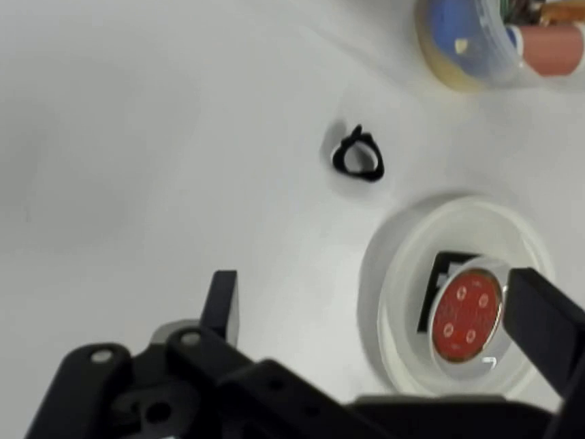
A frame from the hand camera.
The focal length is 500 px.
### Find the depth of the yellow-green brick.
I can't tell, because I don't see any yellow-green brick.

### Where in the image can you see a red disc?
x=465, y=312

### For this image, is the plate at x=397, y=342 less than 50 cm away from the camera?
yep

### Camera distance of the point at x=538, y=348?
14.2 cm

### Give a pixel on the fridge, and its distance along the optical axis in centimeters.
I can't tell, because I don't see any fridge.

